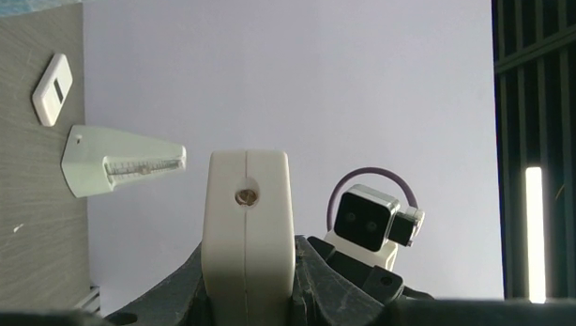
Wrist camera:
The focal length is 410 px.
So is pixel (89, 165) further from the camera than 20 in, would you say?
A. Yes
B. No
A
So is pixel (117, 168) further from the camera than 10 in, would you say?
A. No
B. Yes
B
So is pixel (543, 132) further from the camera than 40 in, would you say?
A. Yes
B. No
A
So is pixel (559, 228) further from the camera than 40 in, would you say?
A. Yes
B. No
A
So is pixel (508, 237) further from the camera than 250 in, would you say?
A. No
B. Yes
A
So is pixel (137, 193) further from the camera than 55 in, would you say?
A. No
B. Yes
A
